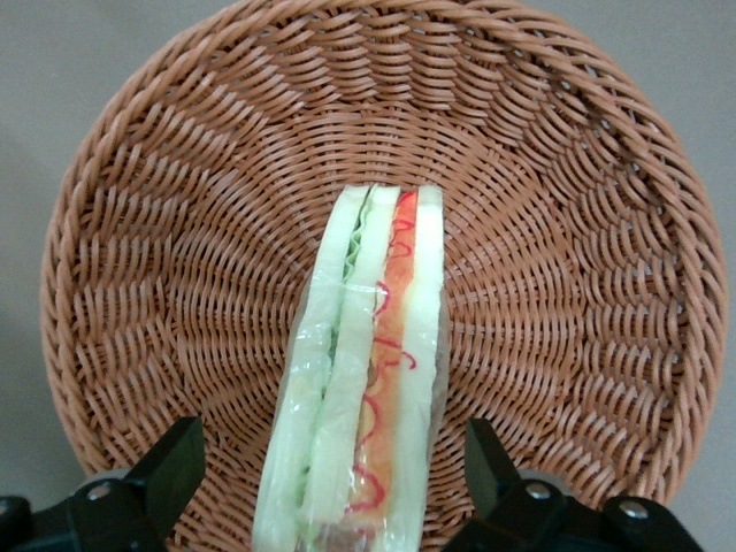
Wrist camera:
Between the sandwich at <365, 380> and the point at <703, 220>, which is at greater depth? the point at <703, 220>
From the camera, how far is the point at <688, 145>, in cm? 22.0 cm
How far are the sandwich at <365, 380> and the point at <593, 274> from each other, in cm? 13.5 cm
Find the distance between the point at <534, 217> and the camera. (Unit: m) 0.216 m
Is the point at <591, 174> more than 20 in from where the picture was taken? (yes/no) no
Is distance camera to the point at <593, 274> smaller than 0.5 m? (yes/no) yes
